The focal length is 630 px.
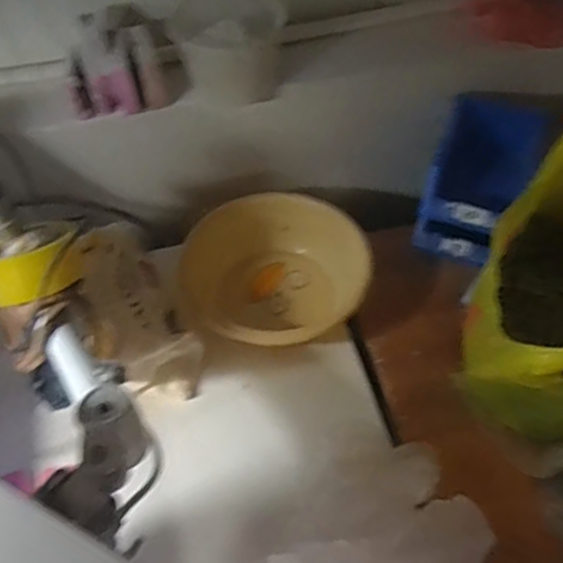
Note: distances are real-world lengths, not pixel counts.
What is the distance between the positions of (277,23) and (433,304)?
39.7 cm

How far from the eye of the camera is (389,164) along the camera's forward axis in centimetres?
92.3

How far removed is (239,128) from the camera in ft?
2.696

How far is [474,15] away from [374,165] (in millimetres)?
236

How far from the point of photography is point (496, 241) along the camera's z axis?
23.79 inches

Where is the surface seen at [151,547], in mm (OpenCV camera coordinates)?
(-133, 272, 651)

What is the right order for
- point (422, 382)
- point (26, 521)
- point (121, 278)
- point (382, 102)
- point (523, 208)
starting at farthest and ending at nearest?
point (382, 102) → point (422, 382) → point (121, 278) → point (523, 208) → point (26, 521)

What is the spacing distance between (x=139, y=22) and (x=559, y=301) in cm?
59.5

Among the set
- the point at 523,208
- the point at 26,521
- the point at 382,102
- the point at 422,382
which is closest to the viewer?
the point at 26,521

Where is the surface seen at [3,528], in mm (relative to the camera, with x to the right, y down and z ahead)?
(-219, 194, 499)

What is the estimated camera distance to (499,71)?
0.893 m

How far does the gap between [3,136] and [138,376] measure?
1.059 ft

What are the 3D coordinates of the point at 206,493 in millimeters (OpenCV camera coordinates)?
(-80, 226, 677)

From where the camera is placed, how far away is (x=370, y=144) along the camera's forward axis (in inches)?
35.36

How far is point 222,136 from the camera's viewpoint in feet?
2.711

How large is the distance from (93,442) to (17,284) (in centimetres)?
21.6

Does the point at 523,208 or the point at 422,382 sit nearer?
the point at 523,208

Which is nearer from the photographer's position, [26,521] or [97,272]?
[26,521]

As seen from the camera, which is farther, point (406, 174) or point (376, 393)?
point (406, 174)

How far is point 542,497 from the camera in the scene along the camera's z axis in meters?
0.671

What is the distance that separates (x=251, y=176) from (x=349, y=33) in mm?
229

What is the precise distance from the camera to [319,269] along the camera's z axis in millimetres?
821

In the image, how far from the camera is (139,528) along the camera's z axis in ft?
2.148
